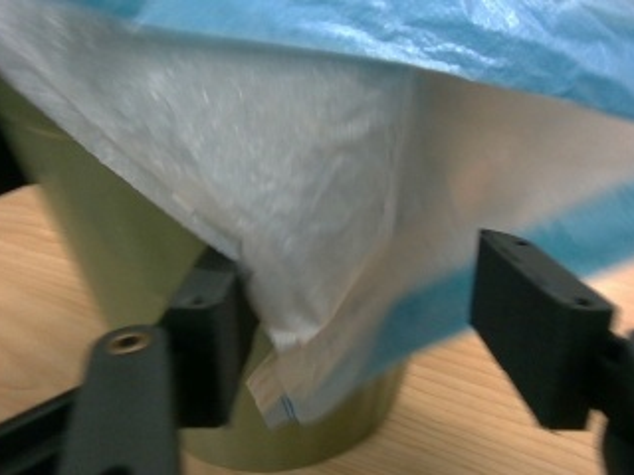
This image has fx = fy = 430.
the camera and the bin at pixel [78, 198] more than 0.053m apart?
yes
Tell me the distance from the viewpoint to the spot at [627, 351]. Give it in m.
0.062
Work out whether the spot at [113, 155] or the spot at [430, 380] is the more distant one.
spot at [430, 380]
